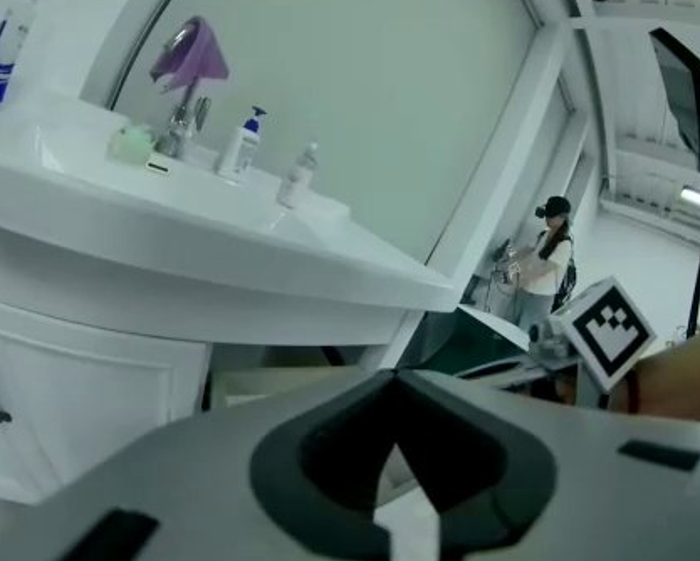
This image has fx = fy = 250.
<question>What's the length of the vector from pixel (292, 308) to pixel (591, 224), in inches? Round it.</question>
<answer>approx. 176 in</answer>
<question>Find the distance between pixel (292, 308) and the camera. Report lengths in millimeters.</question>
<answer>approx. 301 mm</answer>
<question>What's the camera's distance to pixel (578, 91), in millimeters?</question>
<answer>approx. 1218 mm</answer>
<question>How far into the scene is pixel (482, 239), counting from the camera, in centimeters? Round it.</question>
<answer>approx. 130 cm</answer>
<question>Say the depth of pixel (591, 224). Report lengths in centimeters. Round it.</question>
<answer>approx. 270 cm</answer>
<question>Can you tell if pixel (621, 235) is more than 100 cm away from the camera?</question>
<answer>yes</answer>
